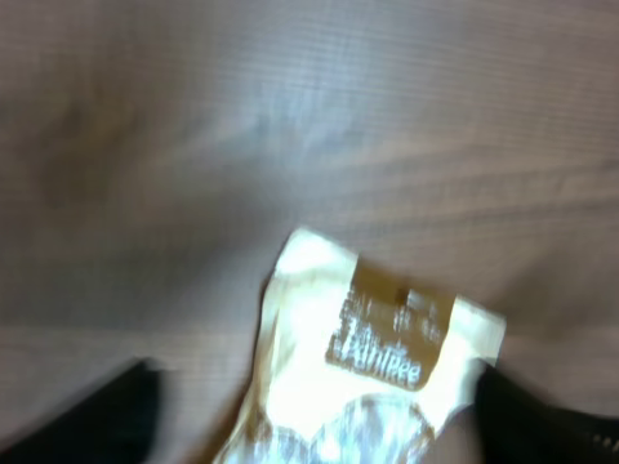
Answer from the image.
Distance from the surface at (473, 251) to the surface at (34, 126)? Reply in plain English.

The surface at (34, 126) and the surface at (473, 251) sit about 0.260 m from each other.

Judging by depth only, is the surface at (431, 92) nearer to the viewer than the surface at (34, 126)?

Nope.

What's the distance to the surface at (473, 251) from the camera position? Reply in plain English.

The surface at (473, 251) lies at roughly 0.273 m from the camera.

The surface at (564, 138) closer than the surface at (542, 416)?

Nope.

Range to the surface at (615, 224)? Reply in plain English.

The range from the camera to the surface at (615, 224) is 0.291 m.

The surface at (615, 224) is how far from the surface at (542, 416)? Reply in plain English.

The surface at (542, 416) and the surface at (615, 224) sit about 0.286 m from each other.

